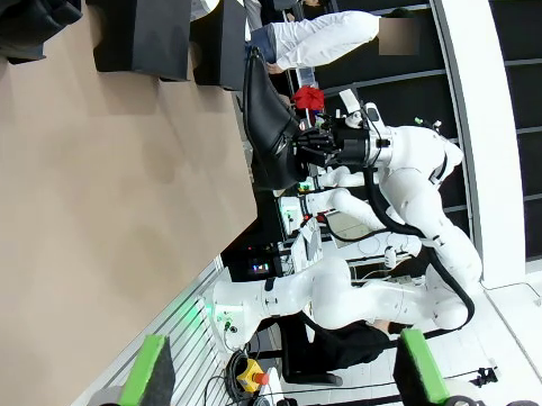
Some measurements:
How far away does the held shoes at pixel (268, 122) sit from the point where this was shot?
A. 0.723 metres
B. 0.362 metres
A.
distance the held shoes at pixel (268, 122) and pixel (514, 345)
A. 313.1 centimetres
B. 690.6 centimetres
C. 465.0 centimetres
A.
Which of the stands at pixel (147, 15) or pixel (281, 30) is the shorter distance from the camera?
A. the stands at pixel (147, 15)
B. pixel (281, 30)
A.
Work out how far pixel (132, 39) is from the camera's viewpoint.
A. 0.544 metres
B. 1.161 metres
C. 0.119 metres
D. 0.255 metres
A.
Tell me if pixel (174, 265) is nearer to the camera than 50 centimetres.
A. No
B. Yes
A.
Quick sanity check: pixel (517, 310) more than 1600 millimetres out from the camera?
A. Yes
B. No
A.
